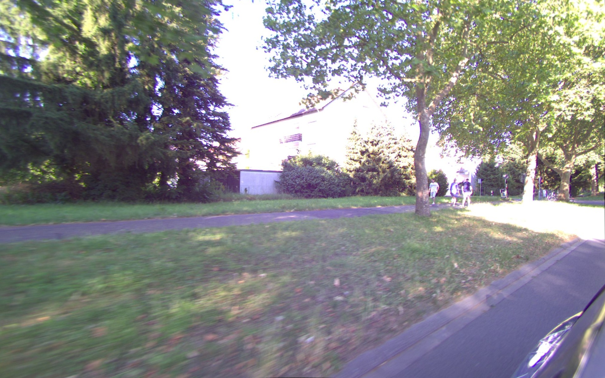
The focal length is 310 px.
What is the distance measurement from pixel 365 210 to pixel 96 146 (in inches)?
477

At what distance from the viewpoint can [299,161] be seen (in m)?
29.2

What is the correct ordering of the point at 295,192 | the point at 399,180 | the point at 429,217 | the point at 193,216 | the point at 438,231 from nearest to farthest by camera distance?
the point at 438,231, the point at 193,216, the point at 429,217, the point at 295,192, the point at 399,180

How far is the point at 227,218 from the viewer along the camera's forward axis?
33.2 feet

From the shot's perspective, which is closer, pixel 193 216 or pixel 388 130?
pixel 193 216

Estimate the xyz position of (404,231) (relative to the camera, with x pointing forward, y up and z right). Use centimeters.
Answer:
(816, -116, 277)

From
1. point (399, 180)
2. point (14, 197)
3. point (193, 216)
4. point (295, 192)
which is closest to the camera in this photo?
point (193, 216)

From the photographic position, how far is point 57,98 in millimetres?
13767

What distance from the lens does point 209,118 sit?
20656mm

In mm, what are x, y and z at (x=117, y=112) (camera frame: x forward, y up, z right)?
(17746, 3975, -10284)

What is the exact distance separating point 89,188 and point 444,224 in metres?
18.1

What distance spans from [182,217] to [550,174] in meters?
80.4

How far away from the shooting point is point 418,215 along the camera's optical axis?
11514mm

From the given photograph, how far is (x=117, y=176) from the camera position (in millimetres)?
17271

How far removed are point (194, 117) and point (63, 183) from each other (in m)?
8.08

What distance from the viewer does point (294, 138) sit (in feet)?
137

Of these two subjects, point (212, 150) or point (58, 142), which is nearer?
point (58, 142)

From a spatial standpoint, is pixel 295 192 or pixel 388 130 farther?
pixel 388 130

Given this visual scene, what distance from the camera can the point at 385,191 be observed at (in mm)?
36024

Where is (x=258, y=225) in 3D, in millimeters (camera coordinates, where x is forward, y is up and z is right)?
(8089, -992, -1030)

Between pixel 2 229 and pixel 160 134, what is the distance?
875cm

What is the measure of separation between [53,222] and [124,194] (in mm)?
9607

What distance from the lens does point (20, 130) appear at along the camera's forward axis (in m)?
13.3
